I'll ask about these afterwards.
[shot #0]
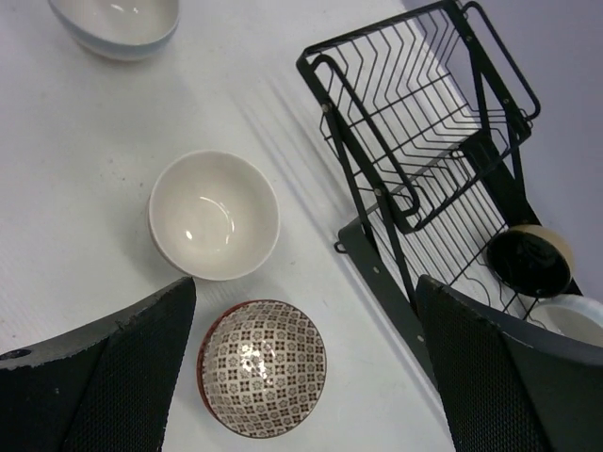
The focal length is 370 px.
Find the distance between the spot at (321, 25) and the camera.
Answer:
523 mm
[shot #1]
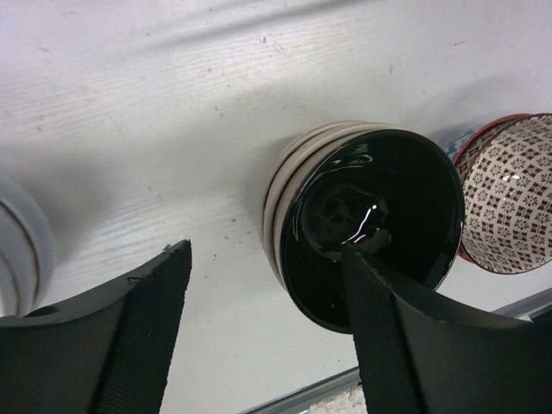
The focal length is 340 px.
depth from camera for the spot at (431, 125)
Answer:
282 mm
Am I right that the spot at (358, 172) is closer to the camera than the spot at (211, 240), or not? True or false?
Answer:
True
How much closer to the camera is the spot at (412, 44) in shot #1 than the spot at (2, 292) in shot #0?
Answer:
50 mm
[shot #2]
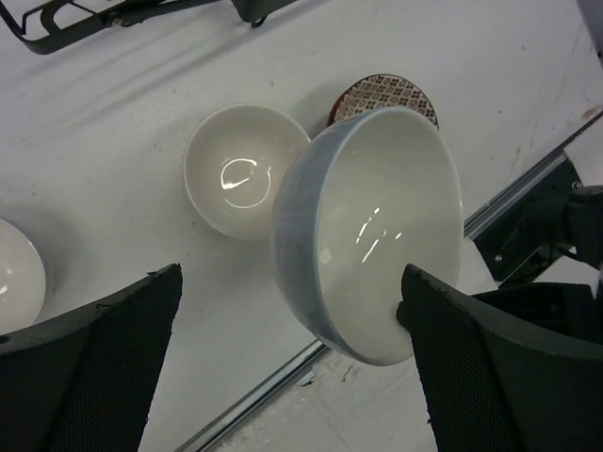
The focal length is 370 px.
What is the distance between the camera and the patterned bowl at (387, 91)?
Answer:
369 mm
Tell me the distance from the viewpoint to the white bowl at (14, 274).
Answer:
334 mm
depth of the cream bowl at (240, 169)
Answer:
380 mm
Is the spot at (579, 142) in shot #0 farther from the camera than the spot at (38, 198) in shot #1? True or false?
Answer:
True
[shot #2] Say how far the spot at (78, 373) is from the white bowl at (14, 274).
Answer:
334 mm
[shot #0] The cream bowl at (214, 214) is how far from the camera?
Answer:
391 mm
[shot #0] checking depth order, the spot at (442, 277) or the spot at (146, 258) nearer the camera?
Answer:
The spot at (146, 258)
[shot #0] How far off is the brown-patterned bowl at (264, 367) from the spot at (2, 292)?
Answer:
232 mm
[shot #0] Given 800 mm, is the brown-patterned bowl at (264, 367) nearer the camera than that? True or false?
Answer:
True
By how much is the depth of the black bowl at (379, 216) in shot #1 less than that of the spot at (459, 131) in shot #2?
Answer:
240 mm
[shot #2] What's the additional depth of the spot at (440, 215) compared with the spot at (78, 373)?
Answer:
139 mm
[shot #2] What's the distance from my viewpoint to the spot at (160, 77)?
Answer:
363 mm
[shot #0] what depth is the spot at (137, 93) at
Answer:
391 mm
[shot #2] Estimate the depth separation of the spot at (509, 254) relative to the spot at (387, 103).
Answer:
129 mm
